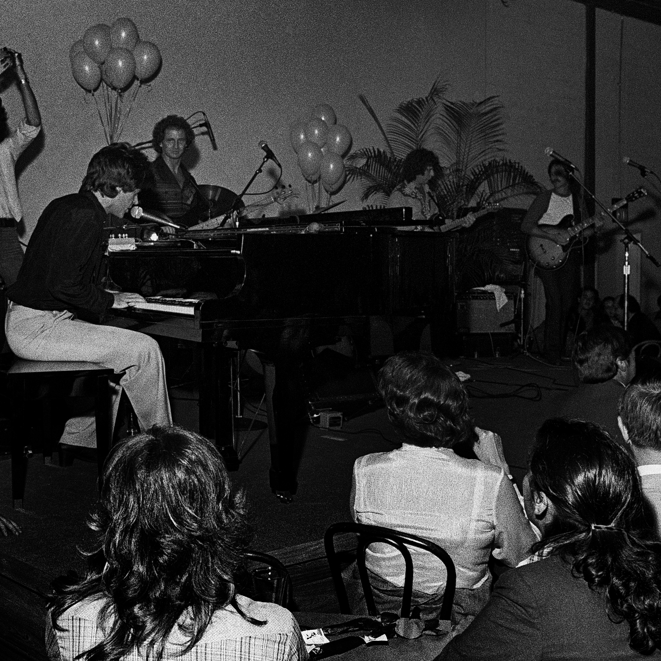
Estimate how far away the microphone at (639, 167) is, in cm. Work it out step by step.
Edges: (625, 157), (647, 174)
Actual size parallel to the image plane ≈ 19.7 cm
Size in the image = √((647 − 625)² + (174 − 157)²) = 28 px
Focal length ≈ 880 px
Distance from the camera = focal length × actual size / size in the image = 880 × 19.7 / 28 = 619.1 cm
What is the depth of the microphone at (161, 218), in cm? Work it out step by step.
Edges: (129, 212), (186, 227)
Actual size parallel to the image plane ≈ 27.4 cm
Size in the image = √((186 − 129)² + (227 − 212)²) = 59 px
Distance from the camera = focal length × actual size / size in the image = 880 × 27.4 / 59 = 408.7 cm
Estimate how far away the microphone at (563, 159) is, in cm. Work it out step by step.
Edges: (545, 148), (576, 169)
Actual size parallel to the image plane ≈ 27.5 cm
Size in the image = √((576 − 545)² + (169 − 148)²) = 37 px
Distance from the camera = focal length × actual size / size in the image = 880 × 27.5 / 37 = 654.1 cm
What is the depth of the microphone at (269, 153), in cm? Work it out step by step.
Edges: (262, 140), (280, 167)
Actual size parallel to the image plane ≈ 17.2 cm
Size in the image = √((280 − 262)² + (167 − 140)²) = 32 px
Distance from the camera = focal length × actual size / size in the image = 880 × 17.2 / 32 = 473.0 cm
